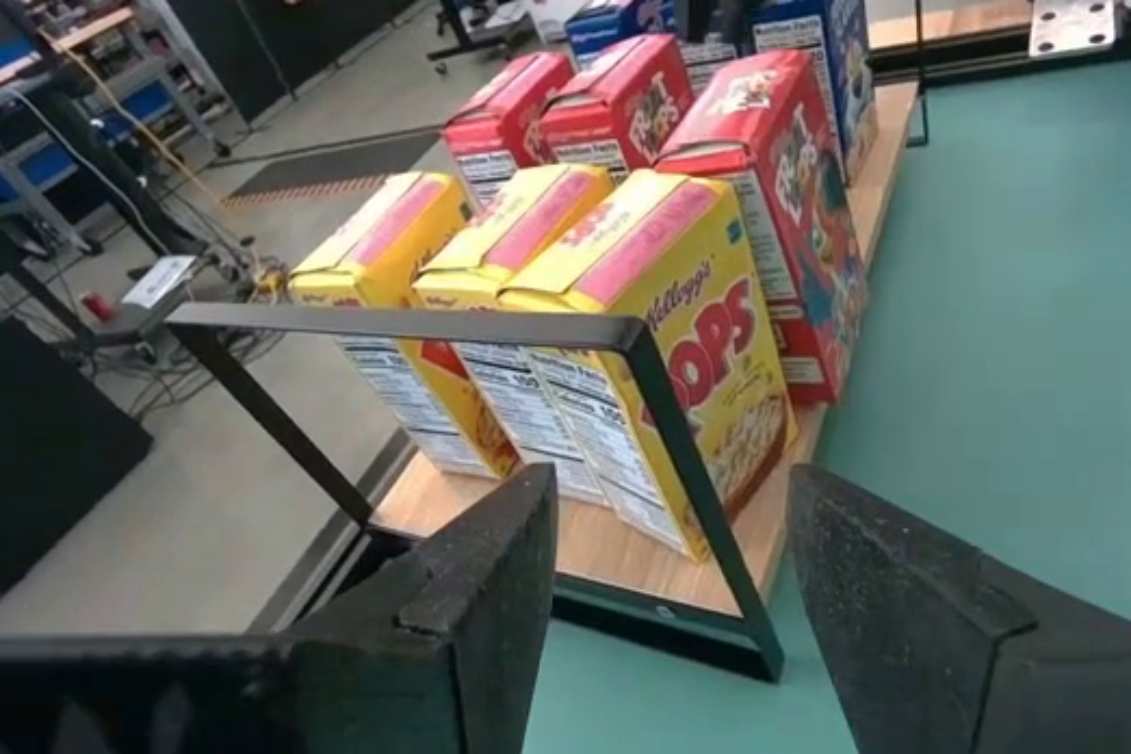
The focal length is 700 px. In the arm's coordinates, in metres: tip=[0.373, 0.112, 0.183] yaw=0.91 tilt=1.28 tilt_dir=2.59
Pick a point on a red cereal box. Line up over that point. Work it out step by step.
Red cereal box: pixel (490, 133)
Where the gripper would land: below the picture
Error right in the picture ≈ -0.077 m
Error up in the picture ≈ 0.262 m
Picture right, in the arm's axes = (cos(yaw), sin(yaw)) = (cos(0.91), sin(0.91)) = (0.614, 0.790)
Picture up, in the arm's axes = (-sin(yaw), cos(yaw)) = (-0.790, 0.614)
Move = error right * picture right + error up * picture up = -0.077 * (0.614, 0.790) + 0.262 * (-0.790, 0.614) = (-0.254, 0.100) m
Goal = tip + move = (0.373, 0.112) + (-0.254, 0.100) = (0.119, 0.212) m
Length of the move = sqrt((-0.254)^2 + 0.100^2) = 0.273 m
Lined up before moving (within 0.02 m)? 0.273 >= 0.02, so no
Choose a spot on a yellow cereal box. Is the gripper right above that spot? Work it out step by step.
Yellow cereal box: pixel (356, 274)
Where the gripper would land: below the picture
Error right in the picture ≈ -0.115 m
Error up in the picture ≈ 0.149 m
Picture right, in the arm's axes = (cos(yaw), sin(yaw)) = (cos(0.91), sin(0.91)) = (0.614, 0.790)
Picture up, in the arm's axes = (-sin(yaw), cos(yaw)) = (-0.790, 0.614)
Move = error right * picture right + error up * picture up = -0.115 * (0.614, 0.790) + 0.149 * (-0.790, 0.614) = (-0.188, 0.001) m
Goal = tip + move = (0.373, 0.112) + (-0.188, 0.001) = (0.185, 0.113) m
Length of the move = sqrt((-0.188)^2 + 0.001^2) = 0.188 m
Lined up (within 0.02 m)? 0.188 >= 0.02, so no
